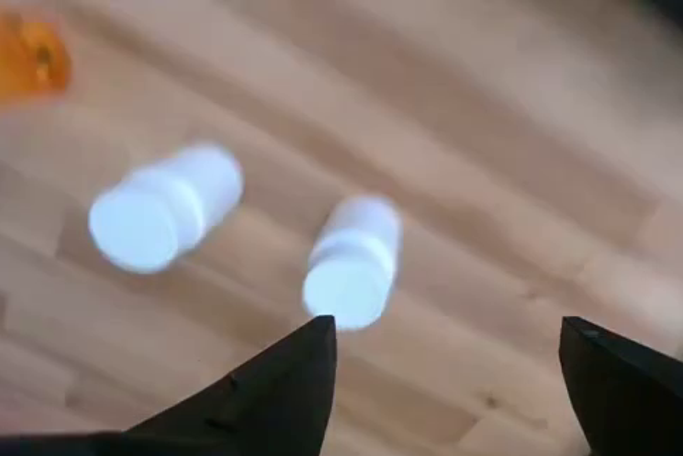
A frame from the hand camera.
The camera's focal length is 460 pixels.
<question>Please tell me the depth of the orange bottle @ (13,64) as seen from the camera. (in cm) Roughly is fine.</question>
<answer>20 centimetres.</answer>
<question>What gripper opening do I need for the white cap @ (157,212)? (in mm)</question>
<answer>37 millimetres.</answer>
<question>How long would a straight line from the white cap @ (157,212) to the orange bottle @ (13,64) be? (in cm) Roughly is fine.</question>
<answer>10 centimetres.</answer>
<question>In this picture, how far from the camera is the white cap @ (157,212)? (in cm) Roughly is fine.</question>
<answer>18 centimetres.</answer>
